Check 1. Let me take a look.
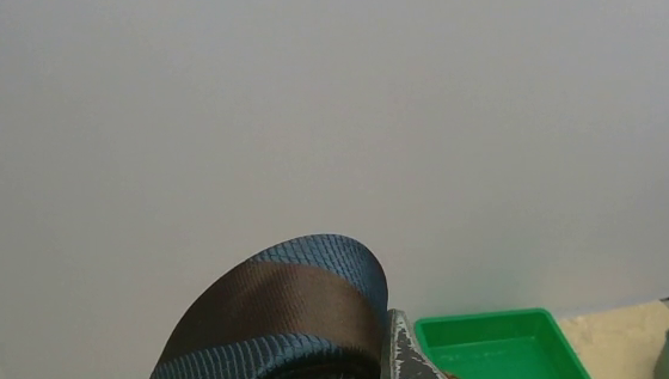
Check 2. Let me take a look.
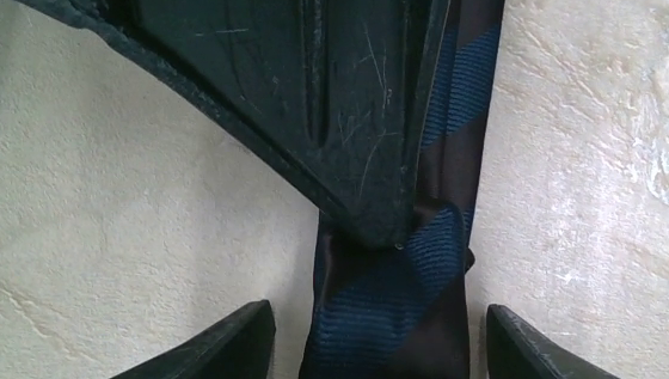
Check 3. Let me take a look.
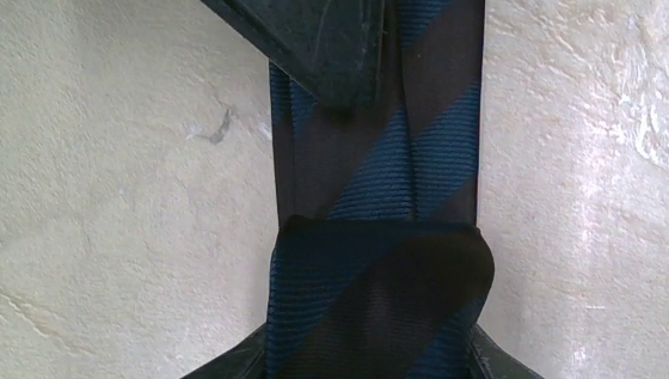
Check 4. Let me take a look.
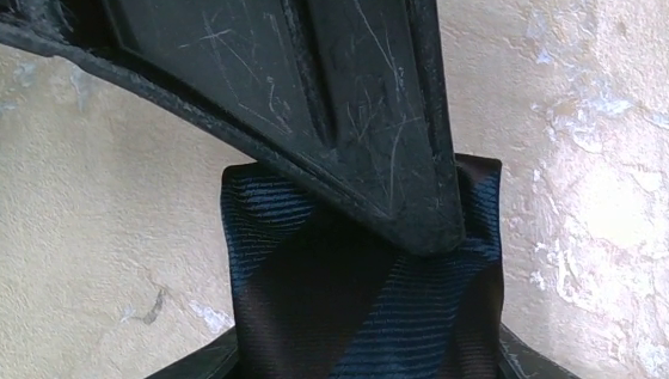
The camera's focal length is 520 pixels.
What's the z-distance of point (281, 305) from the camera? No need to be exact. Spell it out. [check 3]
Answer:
eleven centimetres
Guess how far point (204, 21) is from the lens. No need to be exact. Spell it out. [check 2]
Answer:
nine centimetres
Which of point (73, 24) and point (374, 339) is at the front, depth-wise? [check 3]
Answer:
point (374, 339)
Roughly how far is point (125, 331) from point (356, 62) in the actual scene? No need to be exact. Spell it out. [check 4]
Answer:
twelve centimetres
